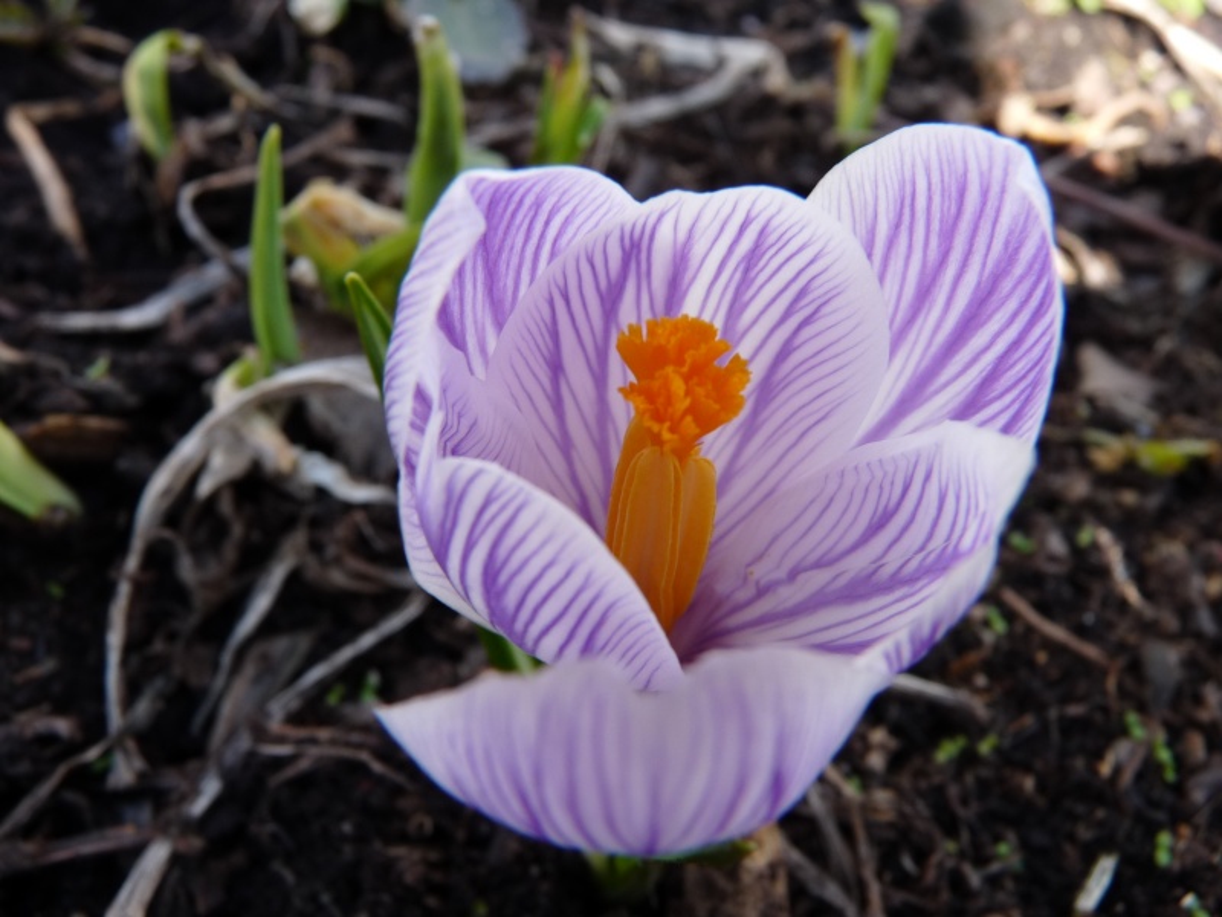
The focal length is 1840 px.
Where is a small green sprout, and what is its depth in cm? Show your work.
Pixel: (269, 265)
Endpoints: (269, 127), (272, 369)
Size in pixels = √((272 - 269)² + (369 - 127)²) = 242 px
Physical size ≈ 2.4 cm
Distance = focal length · physical size / size in pixels = 1840 · 2.4 / 242 = 18.2 cm
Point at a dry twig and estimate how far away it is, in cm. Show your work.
Pixel: (170, 492)
Endpoints: (112, 777), (304, 364)
Size in pixels = √((304 - 112)² + (777 - 364)²) = 455 px
Physical size ≈ 4.7 cm
Distance = focal length · physical size / size in pixels = 1840 · 4.7 / 455 = 19.0 cm
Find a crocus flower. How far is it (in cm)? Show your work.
Pixel: (711, 468)
Endpoints: (454, 792), (973, 132)
Size in pixels = √((973 - 454)² + (792 - 132)²) = 840 px
Physical size ≈ 6.5 cm
Distance = focal length · physical size / size in pixels = 1840 · 6.5 / 840 = 14.2 cm
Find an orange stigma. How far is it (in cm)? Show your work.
Pixel: (671, 456)
Endpoints: (662, 624), (683, 315)
Size in pixels = √((683 - 662)² + (624 - 315)²) = 310 px
Physical size ≈ 2.4 cm
Distance = focal length · physical size / size in pixels = 1840 · 2.4 / 310 = 14.2 cm
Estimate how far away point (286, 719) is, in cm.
18.2
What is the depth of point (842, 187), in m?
0.146
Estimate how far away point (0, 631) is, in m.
0.186
